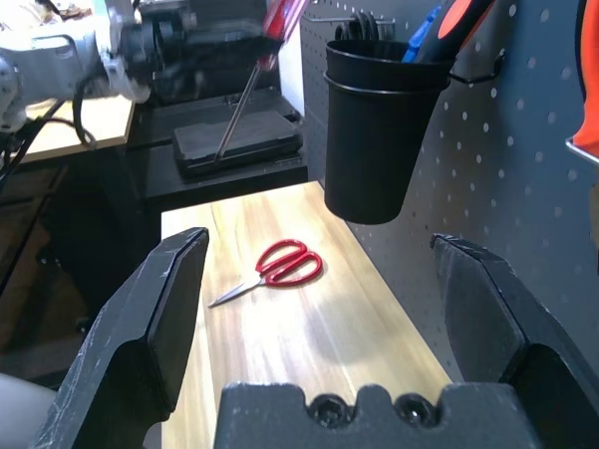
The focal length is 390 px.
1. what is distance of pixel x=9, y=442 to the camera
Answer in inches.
14.7
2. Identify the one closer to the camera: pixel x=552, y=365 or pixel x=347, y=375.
pixel x=552, y=365
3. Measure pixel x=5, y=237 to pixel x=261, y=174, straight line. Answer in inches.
51.9
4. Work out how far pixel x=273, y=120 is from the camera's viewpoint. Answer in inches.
45.2
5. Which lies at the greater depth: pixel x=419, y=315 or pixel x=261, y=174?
pixel x=261, y=174
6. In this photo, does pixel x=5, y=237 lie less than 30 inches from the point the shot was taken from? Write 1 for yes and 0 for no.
0
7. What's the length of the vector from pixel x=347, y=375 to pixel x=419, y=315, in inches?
4.2
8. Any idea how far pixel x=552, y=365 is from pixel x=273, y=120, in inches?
44.5
